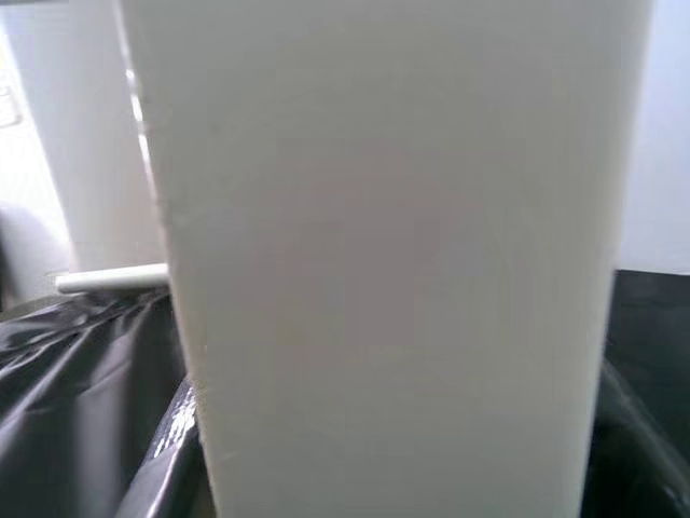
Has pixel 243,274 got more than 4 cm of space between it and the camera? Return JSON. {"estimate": true}
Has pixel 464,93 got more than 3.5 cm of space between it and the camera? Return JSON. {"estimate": true}
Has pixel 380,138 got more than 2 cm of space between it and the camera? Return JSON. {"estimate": true}
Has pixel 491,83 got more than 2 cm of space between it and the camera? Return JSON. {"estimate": true}
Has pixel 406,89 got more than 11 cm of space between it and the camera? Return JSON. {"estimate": false}
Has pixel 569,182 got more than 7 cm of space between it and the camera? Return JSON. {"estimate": false}
